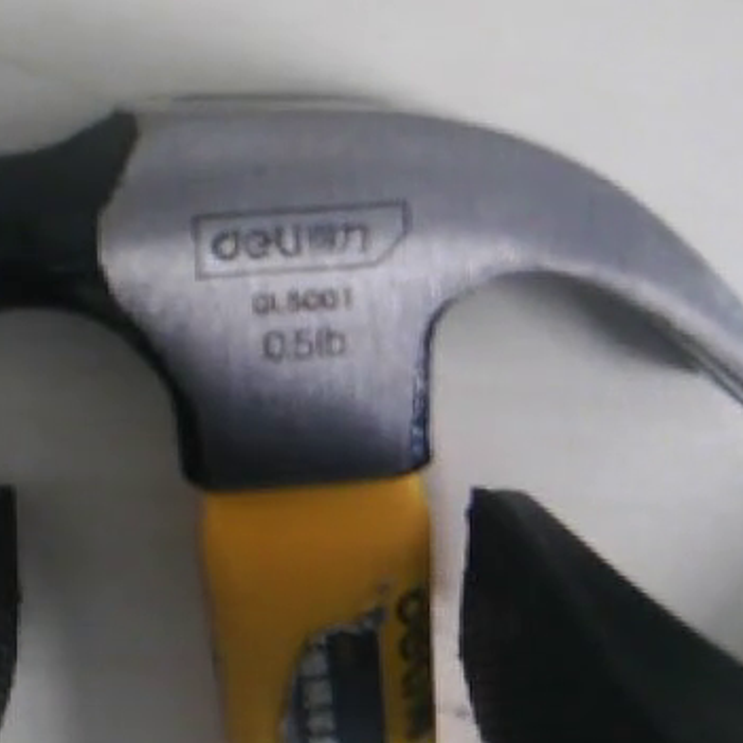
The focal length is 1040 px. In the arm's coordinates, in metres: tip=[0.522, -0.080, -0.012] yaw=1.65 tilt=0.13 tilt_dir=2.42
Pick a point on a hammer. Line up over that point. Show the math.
Hammer: at (276, 248)
Where the gripper would land: (251, 563)
Gap right in the picture ≈ 0.000 m
Gap up in the picture ≈ 0.040 m
Picture right, in the arm's axes = (cos(yaw), sin(yaw)) = (cos(1.65), sin(1.65)) = (-0.079, 0.997)
Picture up, in the arm's axes = (-sin(yaw), cos(yaw)) = (-0.997, -0.079)
Move = gap right × picture right + gap up × picture up = 0.000 × (-0.079, 0.997) + 0.040 × (-0.997, -0.079) = (-0.040, -0.003) m
Target = tip + move = (0.522, -0.080) + (-0.040, -0.003) = (0.482, -0.083) m
Length of the move = √((-0.040)² + (-0.003)²) = 0.040 m
Lined up to begin with (within 0.02 m)? 0.040 ≥ 0.02, so no
